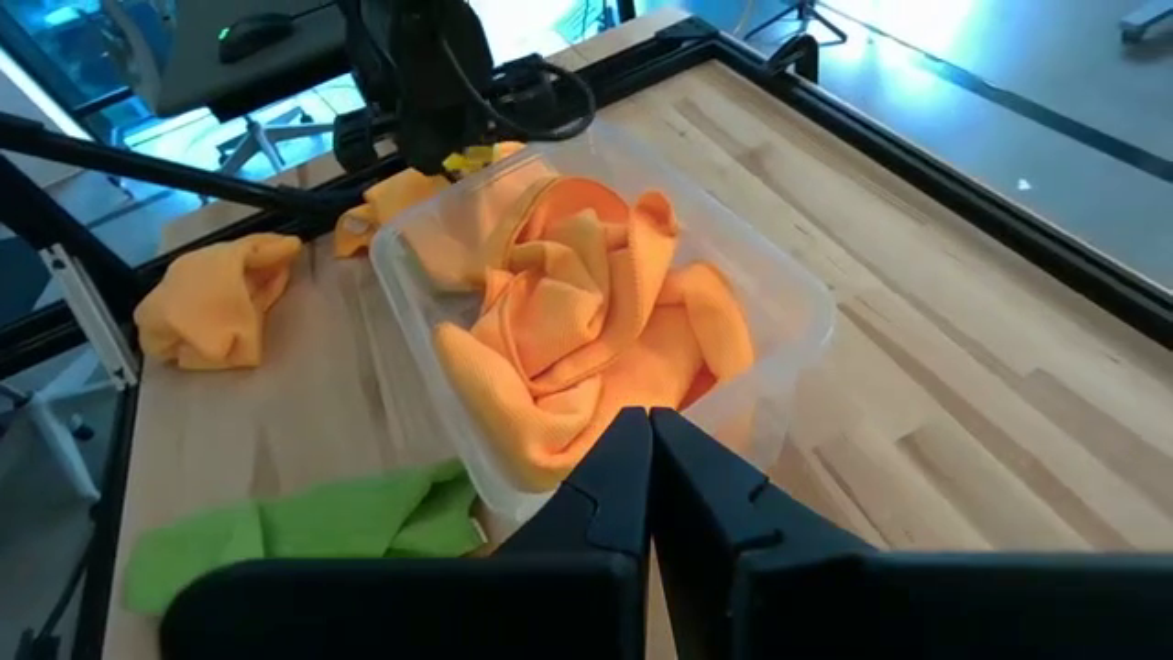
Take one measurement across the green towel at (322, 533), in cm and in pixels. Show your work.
True size ≈ 24.3 cm
Edges: (126, 571), (470, 505)
Apparent size = √((470 - 126)² + (571 - 505)²) = 350 px
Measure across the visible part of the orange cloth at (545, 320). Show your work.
True size ≈ 14.2 cm
Edges: (451, 377), (675, 242)
Apparent size = √((675 - 451)² + (377 - 242)²) = 262 px
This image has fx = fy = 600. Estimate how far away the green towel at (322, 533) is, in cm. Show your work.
Distance = focal length × true size / apparent size = 600 × 24.3 / 350 = 41.7 cm
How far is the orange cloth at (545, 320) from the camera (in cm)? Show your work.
Distance = focal length × true size / apparent size = 600 × 14.2 / 262 = 32.5 cm
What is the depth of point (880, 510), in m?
0.360
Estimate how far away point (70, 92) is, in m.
2.778
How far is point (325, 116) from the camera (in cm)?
276.1
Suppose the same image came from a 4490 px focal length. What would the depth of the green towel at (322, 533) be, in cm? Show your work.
Distance = focal length × true size / apparent size = 4490 × 24.3 / 350 = 311.7 cm
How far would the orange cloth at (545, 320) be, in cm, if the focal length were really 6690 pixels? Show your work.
Distance = focal length × true size / apparent size = 6690 × 14.2 / 262 = 362.6 cm
